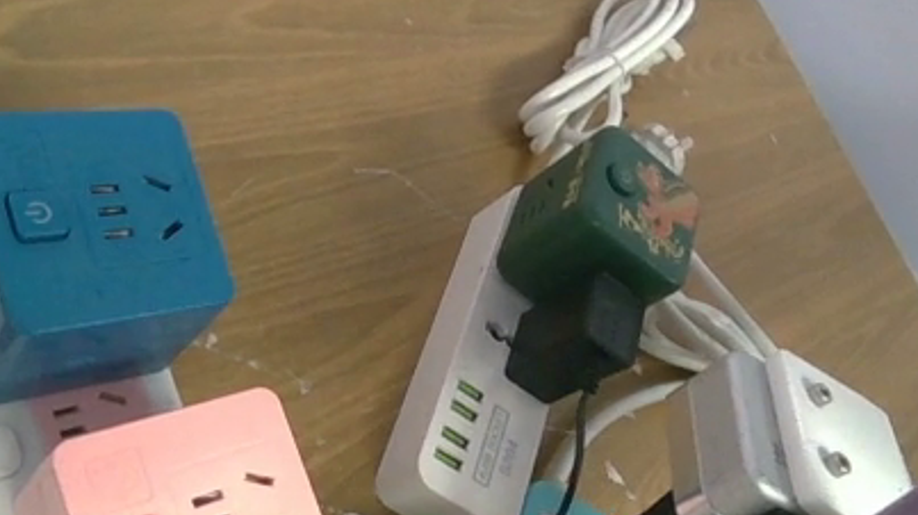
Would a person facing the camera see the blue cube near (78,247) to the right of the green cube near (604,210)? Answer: yes
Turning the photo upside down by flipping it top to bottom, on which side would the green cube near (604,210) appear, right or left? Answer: right
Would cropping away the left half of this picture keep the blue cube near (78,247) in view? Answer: no
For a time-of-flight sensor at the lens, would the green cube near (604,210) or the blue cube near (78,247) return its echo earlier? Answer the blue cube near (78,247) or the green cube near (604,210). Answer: the blue cube
